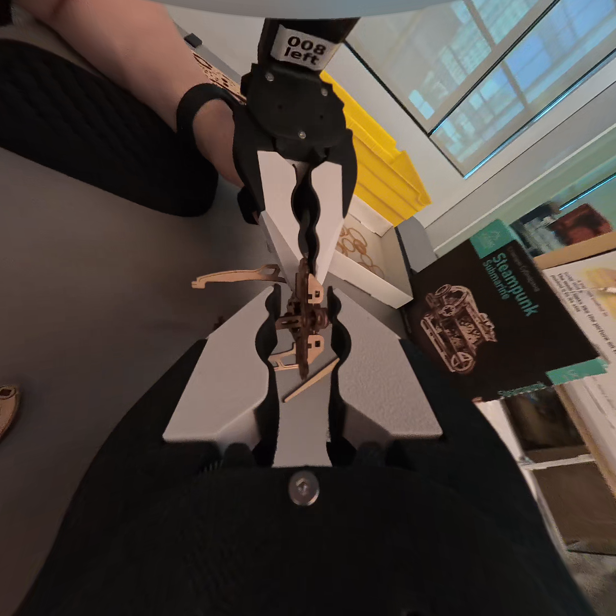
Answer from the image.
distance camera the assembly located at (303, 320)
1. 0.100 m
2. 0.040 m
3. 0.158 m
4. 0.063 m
3
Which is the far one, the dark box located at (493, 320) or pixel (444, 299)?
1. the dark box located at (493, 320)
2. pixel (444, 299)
2
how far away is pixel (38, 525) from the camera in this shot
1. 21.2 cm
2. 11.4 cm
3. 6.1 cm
2
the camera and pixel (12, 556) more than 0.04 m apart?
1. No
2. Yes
2
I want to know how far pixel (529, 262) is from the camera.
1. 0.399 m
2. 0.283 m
2
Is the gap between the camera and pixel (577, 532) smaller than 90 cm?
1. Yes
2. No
2
